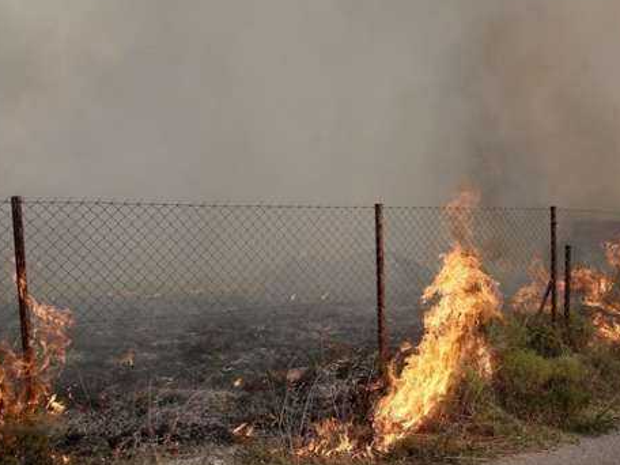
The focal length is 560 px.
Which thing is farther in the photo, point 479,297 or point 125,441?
point 479,297

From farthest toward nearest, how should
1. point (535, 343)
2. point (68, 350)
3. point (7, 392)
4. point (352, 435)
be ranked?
point (68, 350) > point (535, 343) > point (352, 435) > point (7, 392)

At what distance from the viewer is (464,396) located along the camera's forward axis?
644cm

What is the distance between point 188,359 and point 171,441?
4.31 m

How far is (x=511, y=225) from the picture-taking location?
47.2 meters

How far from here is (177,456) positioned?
525cm

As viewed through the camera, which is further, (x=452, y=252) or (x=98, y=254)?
(x=98, y=254)

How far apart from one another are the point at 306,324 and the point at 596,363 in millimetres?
7267

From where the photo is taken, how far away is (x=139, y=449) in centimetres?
522

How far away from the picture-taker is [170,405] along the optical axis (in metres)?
6.83

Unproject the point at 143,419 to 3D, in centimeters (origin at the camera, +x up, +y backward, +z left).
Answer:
(-208, -613, 185)

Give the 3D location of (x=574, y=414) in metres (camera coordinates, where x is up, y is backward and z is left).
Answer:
(-2.10, -6.48, -3.06)

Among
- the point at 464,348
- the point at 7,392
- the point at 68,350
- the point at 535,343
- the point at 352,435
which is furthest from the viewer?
the point at 68,350

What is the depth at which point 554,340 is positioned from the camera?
28.1 ft

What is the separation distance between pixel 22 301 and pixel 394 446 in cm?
369

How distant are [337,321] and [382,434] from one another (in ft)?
29.4

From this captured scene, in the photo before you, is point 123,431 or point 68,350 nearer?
point 123,431

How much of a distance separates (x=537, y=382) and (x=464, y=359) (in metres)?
0.97

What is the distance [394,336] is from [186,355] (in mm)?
4417

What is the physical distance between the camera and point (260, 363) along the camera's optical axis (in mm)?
9480

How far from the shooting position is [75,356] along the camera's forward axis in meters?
9.89

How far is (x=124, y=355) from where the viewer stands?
10.1m

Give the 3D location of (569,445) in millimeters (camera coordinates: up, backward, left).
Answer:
(-2194, -5771, -2667)
